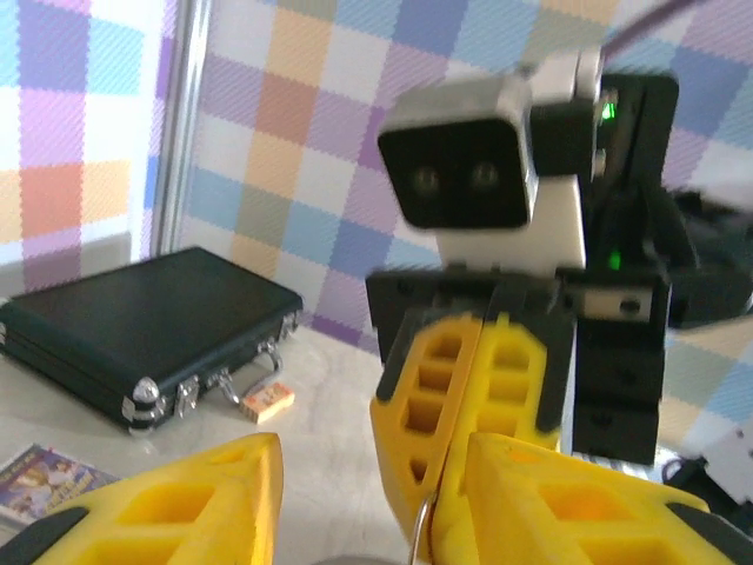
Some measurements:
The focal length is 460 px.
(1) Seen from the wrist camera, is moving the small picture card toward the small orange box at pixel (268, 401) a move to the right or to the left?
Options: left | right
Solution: right
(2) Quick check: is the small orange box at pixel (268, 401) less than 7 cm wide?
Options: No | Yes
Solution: Yes
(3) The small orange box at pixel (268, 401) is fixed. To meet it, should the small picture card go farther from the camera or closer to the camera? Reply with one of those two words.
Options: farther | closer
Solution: farther
